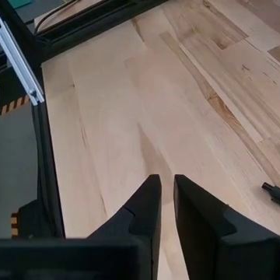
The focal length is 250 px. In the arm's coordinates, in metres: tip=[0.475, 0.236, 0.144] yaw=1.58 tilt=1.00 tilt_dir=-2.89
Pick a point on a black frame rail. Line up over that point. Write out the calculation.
Black frame rail: pixel (53, 180)
Where the gripper would land: (215, 248)
Gap right in the image ≈ -0.182 m
Gap up in the image ≈ 0.089 m
Image right, in the arm's axes = (cos(yaw), sin(yaw)) = (cos(1.58), sin(1.58)) = (-0.009, 1.000)
Image up, in the arm's axes = (-sin(yaw), cos(yaw)) = (-1.000, -0.009)
Move = gap right × image right + gap up × image up = -0.182 × (-0.009, 1.000) + 0.089 × (-1.000, -0.009) = (-0.087, -0.183) m
Target = tip + move = (0.475, 0.236) + (-0.087, -0.183) = (0.388, 0.053) m
Length of the move = √((-0.087)² + (-0.183)²) = 0.203 m
Lined up to begin with (within 0.02 m)? 0.203 ≥ 0.02, so no
